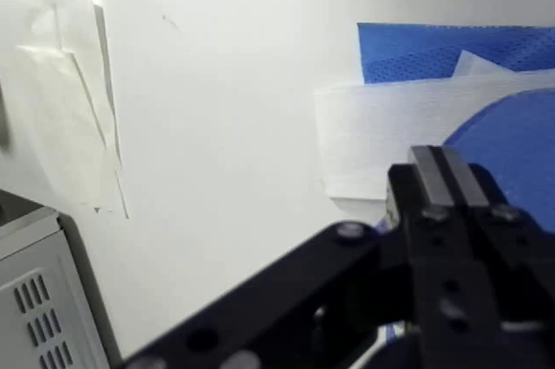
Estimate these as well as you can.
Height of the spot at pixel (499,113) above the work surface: 3.4 cm.
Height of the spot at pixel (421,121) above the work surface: 2.1 cm.
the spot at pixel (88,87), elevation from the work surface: 0.0 cm.
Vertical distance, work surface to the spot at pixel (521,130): 3.6 cm.
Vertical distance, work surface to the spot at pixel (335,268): 22.7 cm.
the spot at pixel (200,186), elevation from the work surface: 0.0 cm.
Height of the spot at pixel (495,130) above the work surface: 3.6 cm.
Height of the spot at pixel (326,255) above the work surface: 22.4 cm.
